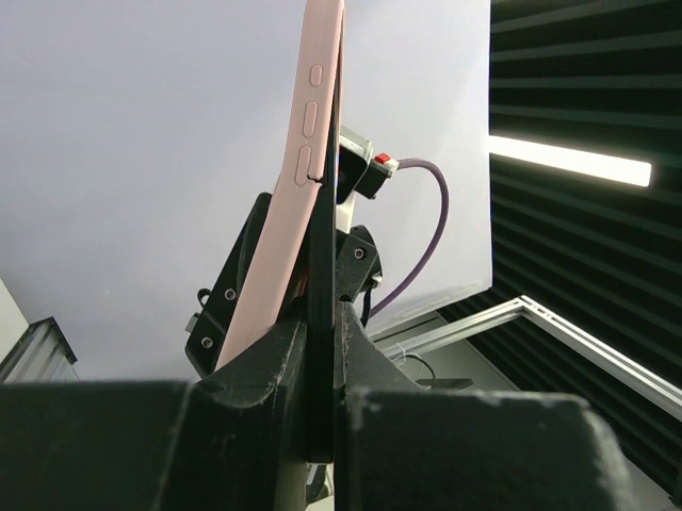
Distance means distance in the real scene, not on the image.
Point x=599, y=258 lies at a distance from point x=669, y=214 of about 0.45 m.
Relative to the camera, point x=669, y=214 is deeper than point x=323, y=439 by 1.66 m.
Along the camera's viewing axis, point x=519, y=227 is 2.68 m out.
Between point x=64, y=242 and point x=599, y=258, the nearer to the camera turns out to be point x=64, y=242.
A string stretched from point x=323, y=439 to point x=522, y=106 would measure 2.69 m.
